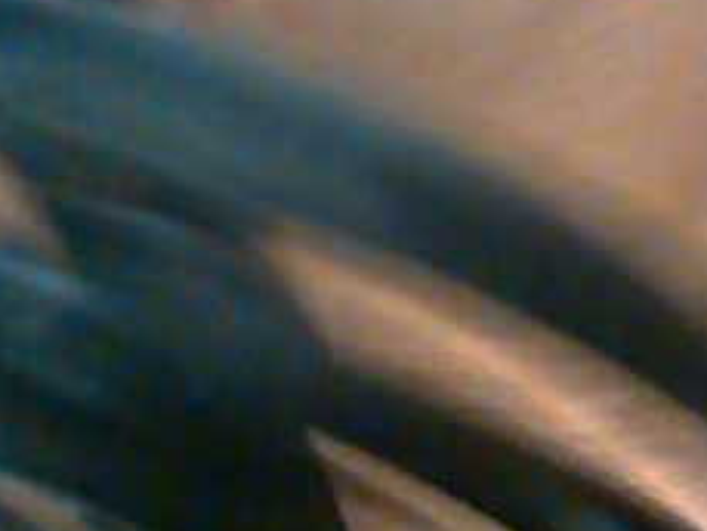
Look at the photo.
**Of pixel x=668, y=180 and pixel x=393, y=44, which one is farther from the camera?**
Pixel x=393, y=44.

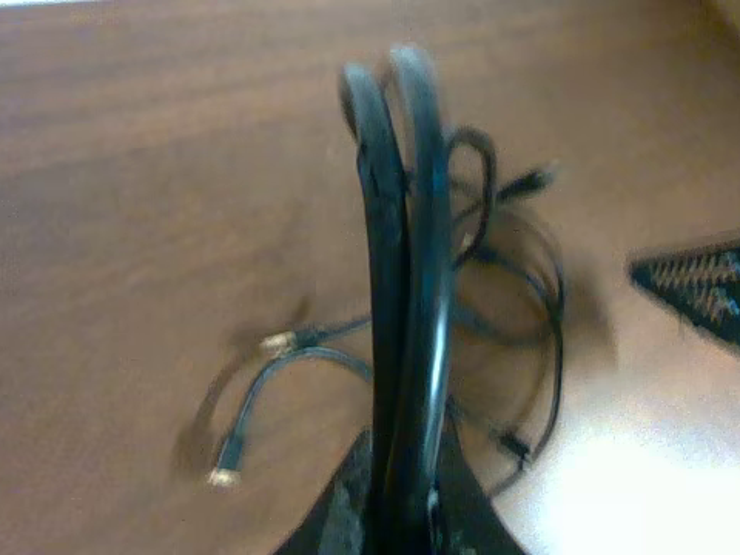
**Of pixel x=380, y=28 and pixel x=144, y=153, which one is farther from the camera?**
Pixel x=380, y=28.

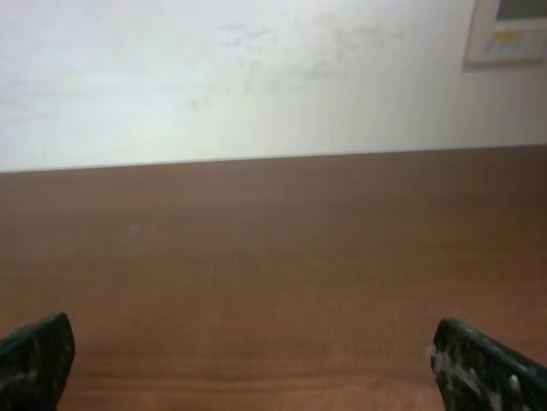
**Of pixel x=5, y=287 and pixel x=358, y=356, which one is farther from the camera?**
Pixel x=5, y=287.

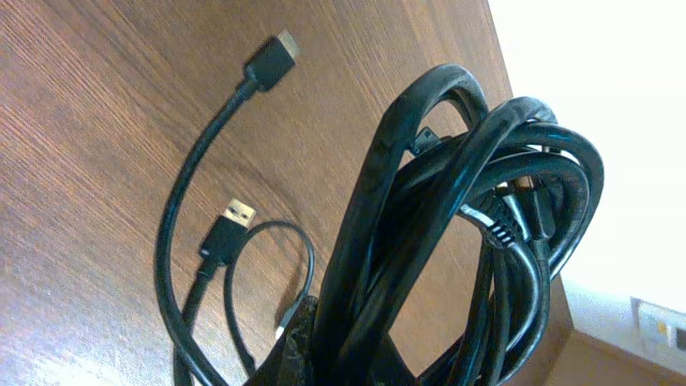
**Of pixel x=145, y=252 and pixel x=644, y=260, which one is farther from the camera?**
Pixel x=644, y=260.

